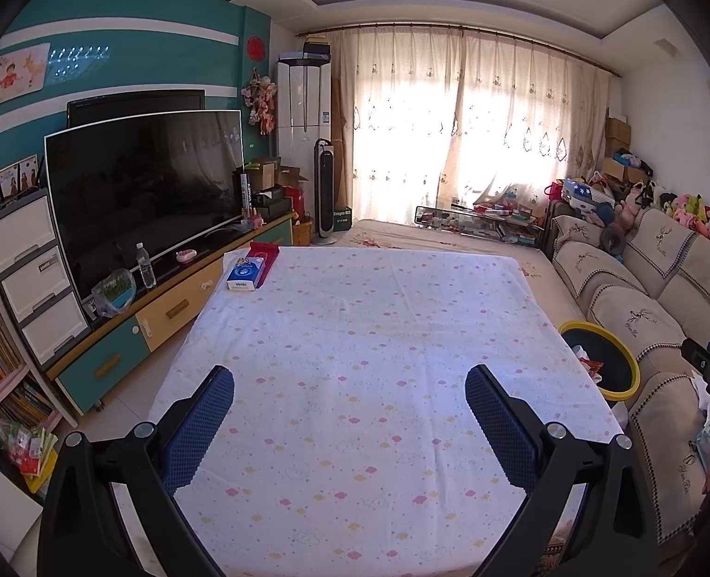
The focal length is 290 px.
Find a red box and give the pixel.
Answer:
(264, 254)

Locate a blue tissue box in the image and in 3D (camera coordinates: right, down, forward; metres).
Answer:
(246,274), at (-0.196, -0.026, 0.491)

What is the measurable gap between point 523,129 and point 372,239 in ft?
6.384

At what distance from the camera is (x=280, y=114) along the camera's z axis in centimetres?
221.2

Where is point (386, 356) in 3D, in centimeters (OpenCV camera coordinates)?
(4.1, 8.8, 36.4)

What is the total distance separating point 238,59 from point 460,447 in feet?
9.265

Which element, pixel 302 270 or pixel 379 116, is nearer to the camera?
pixel 302 270

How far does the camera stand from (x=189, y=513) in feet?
0.536

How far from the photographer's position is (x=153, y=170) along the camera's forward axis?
1222mm

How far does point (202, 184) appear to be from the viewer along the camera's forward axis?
5.324ft

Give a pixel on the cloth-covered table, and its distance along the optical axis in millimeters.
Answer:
[358,357], 360 millimeters

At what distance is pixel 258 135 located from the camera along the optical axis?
224.0 centimetres

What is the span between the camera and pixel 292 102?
218.3 centimetres

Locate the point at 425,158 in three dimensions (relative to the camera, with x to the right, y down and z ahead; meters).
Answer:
(0.730, -1.326, 2.659)

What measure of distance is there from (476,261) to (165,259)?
159.7 cm

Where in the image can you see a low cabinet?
(174, 309)

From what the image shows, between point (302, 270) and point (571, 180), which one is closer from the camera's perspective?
point (302, 270)

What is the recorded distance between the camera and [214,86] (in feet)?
5.357

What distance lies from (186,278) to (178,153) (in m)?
0.785

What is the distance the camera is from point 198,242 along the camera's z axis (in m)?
1.626

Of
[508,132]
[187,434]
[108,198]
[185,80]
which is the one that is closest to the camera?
[187,434]
